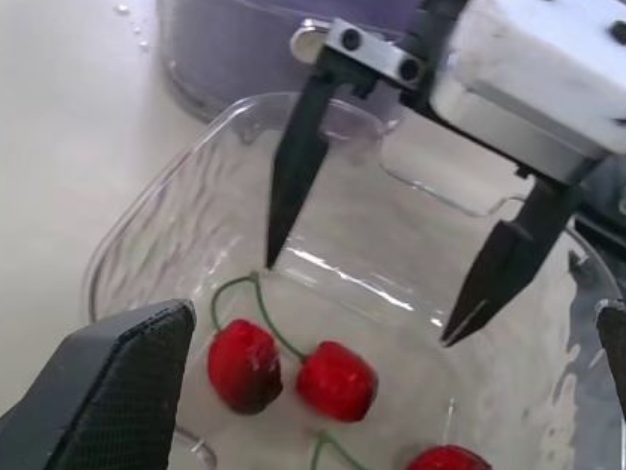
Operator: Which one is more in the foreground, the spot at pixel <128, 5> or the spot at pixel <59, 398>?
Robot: spot at pixel <59, 398>
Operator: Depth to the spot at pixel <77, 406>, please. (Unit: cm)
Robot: 6.3
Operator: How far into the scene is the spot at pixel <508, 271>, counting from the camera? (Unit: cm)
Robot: 19.2
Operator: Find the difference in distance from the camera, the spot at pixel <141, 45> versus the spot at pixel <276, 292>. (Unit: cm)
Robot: 9.4
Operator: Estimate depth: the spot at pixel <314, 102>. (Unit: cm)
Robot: 18.9
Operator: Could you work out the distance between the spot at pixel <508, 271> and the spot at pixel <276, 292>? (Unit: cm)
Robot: 9.9
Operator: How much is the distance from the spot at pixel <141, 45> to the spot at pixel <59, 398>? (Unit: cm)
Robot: 31.3
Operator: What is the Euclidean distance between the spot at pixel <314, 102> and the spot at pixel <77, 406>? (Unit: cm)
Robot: 14.2
